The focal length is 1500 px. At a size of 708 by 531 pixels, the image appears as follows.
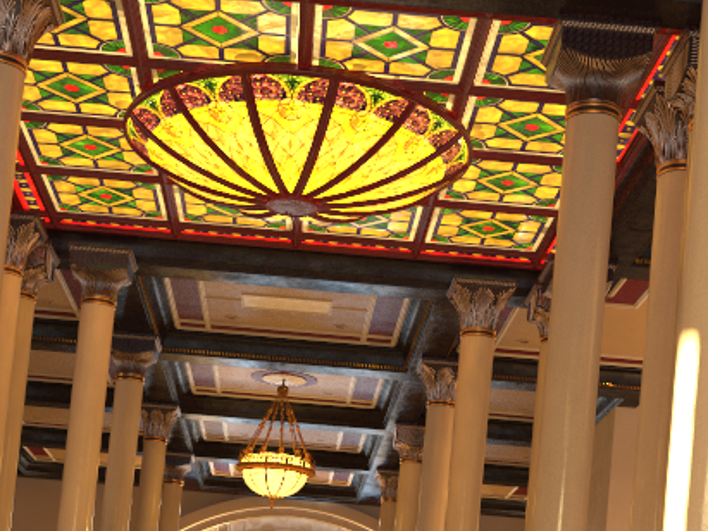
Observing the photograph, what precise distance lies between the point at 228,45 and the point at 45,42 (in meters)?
1.41

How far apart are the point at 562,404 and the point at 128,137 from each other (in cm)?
527

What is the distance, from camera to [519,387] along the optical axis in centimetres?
2015

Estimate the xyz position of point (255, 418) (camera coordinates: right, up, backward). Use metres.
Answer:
(-1.52, -2.34, -23.46)

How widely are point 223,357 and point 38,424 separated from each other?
26.9ft

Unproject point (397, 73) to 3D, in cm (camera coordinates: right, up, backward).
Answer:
(29, 141, -1206)

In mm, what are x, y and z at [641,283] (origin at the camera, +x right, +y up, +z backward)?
(3069, -218, -16576)

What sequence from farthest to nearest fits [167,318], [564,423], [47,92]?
[167,318] > [47,92] > [564,423]

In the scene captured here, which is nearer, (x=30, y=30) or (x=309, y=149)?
(x=30, y=30)

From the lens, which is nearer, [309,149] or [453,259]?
[309,149]

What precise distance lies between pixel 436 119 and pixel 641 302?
5.49 meters

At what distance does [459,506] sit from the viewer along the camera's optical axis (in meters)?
15.2

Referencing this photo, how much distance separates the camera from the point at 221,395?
23.3 metres

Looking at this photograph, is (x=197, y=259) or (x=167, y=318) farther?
(x=167, y=318)

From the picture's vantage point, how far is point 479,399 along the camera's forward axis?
610 inches

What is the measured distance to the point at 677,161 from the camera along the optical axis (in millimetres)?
11172

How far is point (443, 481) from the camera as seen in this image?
18699 millimetres

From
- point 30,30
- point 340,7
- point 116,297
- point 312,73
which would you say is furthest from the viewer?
point 116,297

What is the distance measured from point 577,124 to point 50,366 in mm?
13615

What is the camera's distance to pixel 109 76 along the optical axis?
12480mm

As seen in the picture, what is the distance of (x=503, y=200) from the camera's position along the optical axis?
1446 cm

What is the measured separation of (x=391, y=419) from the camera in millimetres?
22736

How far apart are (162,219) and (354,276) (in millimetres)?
2109
